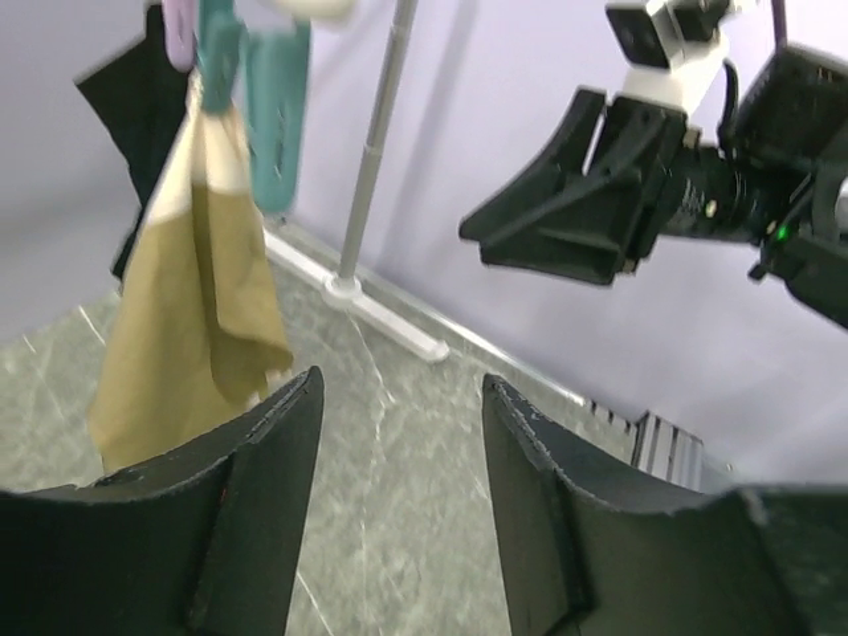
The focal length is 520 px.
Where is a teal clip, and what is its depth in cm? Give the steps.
Location: (274, 56)
Edge pixels: (277, 32), (277, 212)
Size in the image = 212 - 32 = 180 px
True size ≈ 5.7 cm
Distance = focal length * true size / size in the image = 520 * 5.7 / 180 = 16.5 cm
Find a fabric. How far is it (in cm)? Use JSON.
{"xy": [199, 350], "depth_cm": 35.0}
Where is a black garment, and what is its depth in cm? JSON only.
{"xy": [137, 93], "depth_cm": 35.5}
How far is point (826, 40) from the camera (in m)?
0.462
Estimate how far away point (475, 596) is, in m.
0.530
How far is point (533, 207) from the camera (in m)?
0.327
